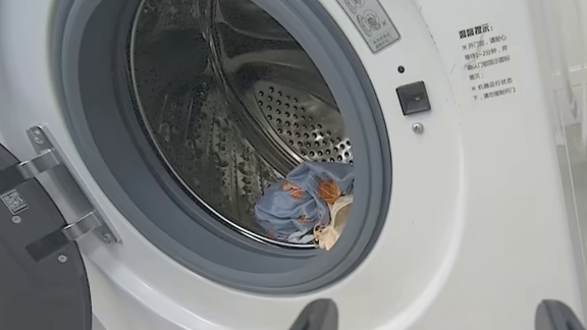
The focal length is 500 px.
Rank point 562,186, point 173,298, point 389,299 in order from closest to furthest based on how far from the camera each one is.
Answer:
point 562,186
point 389,299
point 173,298

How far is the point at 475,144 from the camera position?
322 millimetres

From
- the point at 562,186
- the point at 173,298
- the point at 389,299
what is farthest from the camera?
the point at 173,298

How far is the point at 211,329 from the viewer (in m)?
0.565

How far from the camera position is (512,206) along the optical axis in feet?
1.068

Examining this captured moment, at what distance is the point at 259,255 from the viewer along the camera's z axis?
1.816 feet

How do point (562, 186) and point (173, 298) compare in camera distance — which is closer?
point (562, 186)

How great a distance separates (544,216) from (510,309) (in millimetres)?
91

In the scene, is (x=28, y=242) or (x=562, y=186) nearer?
(x=562, y=186)

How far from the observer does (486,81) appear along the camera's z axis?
30.2 cm

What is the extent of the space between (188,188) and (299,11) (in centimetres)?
29.4

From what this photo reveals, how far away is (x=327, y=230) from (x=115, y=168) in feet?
0.694

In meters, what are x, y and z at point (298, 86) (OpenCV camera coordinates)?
(0.010, -0.110, 0.747)

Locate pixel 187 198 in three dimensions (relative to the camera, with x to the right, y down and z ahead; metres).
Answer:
(-0.112, 0.038, 0.586)

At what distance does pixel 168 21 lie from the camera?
2.166 feet

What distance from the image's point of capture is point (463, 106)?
31.6 centimetres

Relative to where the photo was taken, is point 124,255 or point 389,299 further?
point 124,255

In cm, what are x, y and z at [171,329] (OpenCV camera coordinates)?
(-13.4, 18.5, 58.7)

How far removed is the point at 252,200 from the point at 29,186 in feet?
0.921

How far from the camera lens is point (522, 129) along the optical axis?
0.990ft

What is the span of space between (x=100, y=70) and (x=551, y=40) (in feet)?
1.279

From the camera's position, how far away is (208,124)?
2.470ft

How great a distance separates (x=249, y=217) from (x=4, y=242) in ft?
0.746
